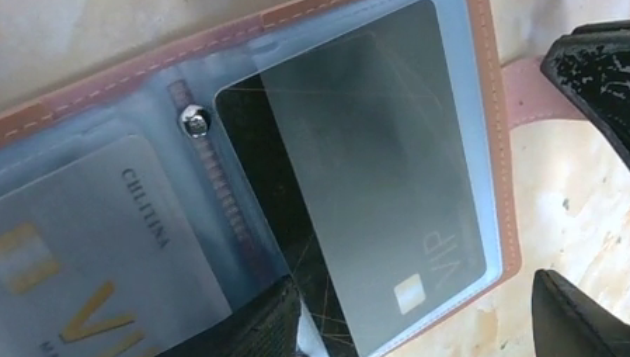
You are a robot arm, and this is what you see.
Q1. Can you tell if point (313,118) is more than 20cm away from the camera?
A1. Nope

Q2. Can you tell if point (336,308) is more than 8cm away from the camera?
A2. Yep

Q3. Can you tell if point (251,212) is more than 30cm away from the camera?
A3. Nope

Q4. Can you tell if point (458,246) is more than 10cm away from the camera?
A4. Yep

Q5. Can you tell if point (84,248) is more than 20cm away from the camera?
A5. Nope

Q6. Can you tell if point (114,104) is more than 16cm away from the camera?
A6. Nope

